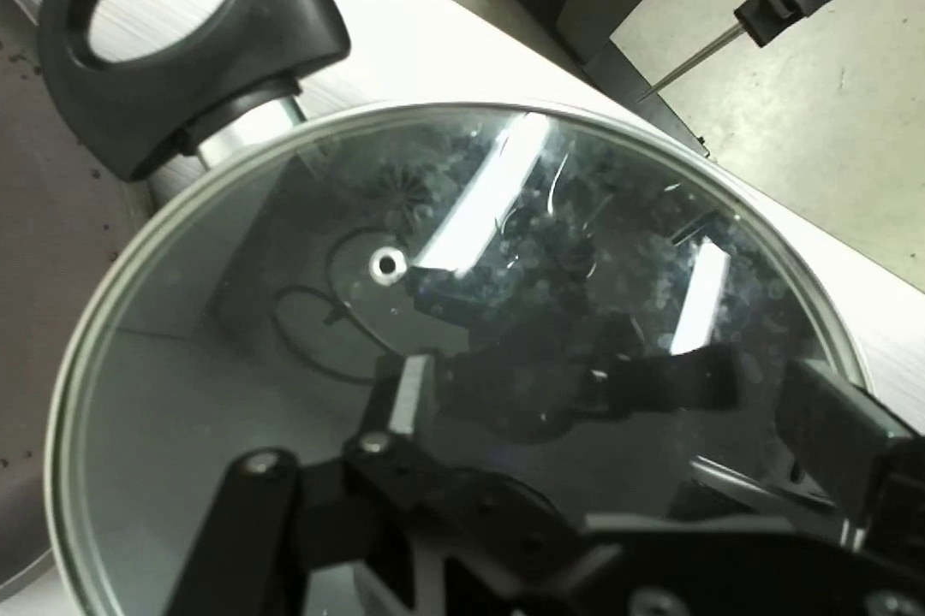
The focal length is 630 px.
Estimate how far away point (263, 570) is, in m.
0.09
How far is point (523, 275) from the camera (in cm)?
19.4
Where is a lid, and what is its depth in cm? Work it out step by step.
Pixel: (514, 240)
Edges: (57, 397), (804, 267)
Apparent size = √((804 - 57)² + (397 - 267)²) = 758 px
True size ≈ 22.1 cm
Distance from the camera = focal length · true size / apparent size = 630 · 22.1 / 758 = 18.4 cm
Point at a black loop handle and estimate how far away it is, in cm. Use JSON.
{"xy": [145, 105], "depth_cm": 17.9}
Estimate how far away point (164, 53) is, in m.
0.18
